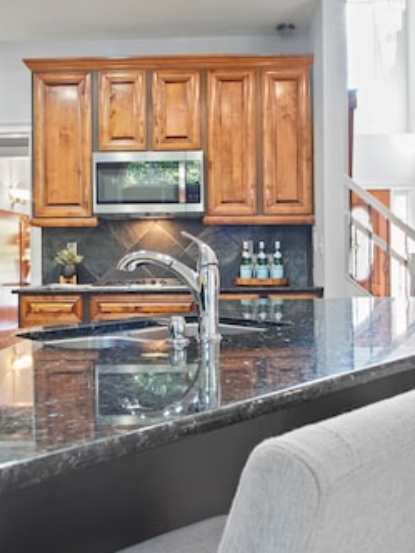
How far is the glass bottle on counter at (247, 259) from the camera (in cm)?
458.2
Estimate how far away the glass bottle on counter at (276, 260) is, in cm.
459.0
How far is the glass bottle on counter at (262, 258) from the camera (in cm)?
455.9
